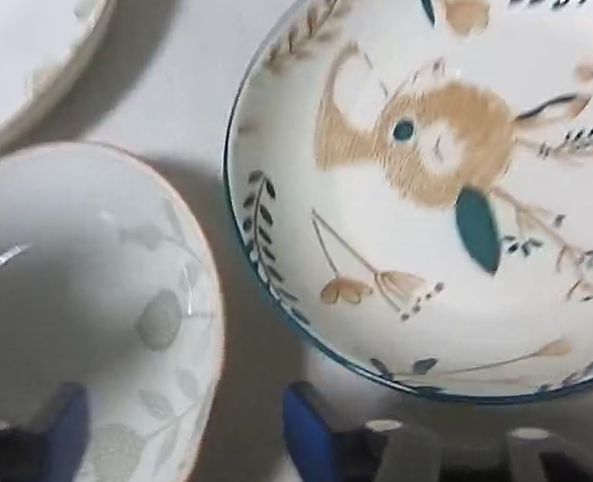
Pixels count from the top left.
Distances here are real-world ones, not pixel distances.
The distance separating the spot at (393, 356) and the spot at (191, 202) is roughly 11.5 centimeters.
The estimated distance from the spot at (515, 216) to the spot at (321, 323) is 7.4 centimeters.
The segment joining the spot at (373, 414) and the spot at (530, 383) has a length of 5.6 centimeters.
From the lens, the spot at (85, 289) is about 26.1 centimeters away.
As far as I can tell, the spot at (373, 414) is 20.9 centimeters from the camera.
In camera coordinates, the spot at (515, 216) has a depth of 21.5 centimeters.
